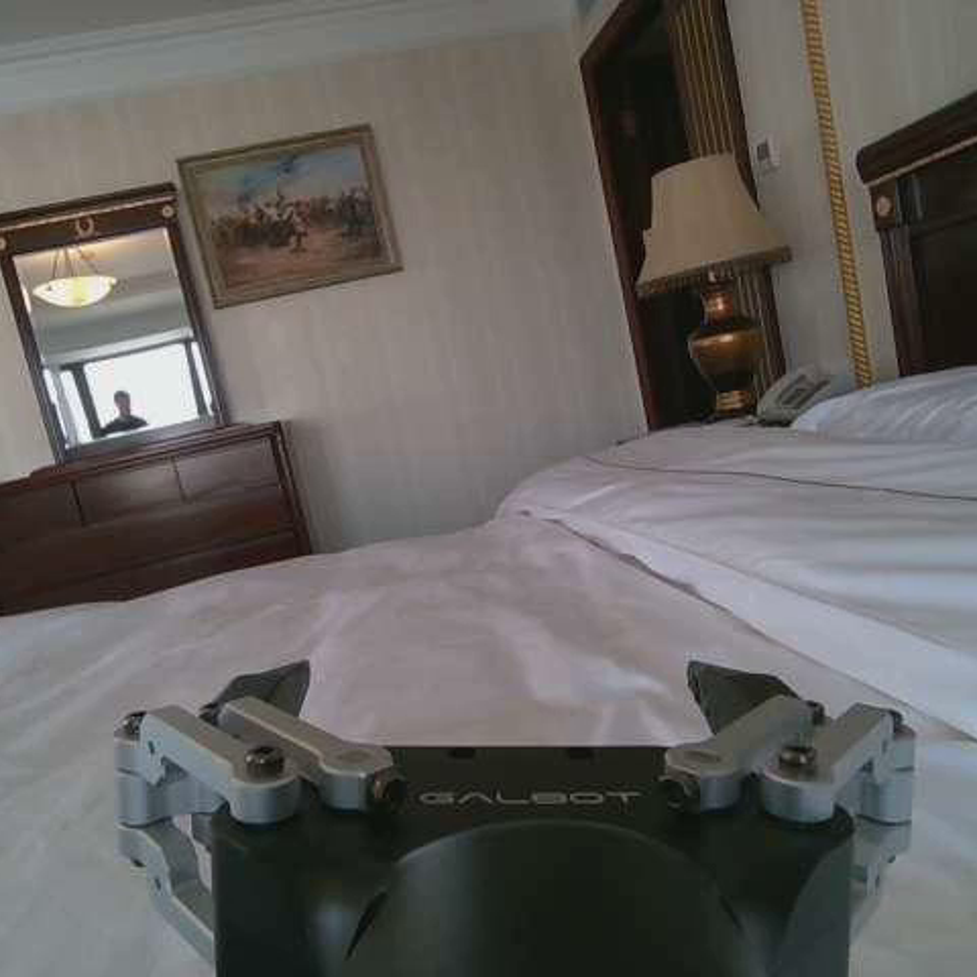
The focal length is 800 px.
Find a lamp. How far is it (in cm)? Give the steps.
Position in the image: (709, 235)
Edge pixels: (698, 365), (731, 154)
Apparent size = √((731 − 698)² + (365 − 154)²) = 214 px
Actual size ≈ 57.3 cm
Depth = focal length × actual size ÷ apparent size = 800 × 57.3 ÷ 214 = 214.2 cm
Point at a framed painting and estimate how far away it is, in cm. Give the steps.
Position in the image: (290, 212)
Edge pixels: (197, 234), (384, 195)
Apparent size = √((384 − 197)² + (234 − 195)²) = 191 px
Actual size ≈ 77.2 cm
Depth = focal length × actual size ÷ apparent size = 800 × 77.2 ÷ 191 = 323.4 cm
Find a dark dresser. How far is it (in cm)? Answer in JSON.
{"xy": [180, 509], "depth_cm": 283.6}
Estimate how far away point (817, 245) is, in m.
2.098
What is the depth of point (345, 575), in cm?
121.3
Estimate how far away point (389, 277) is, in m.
3.335
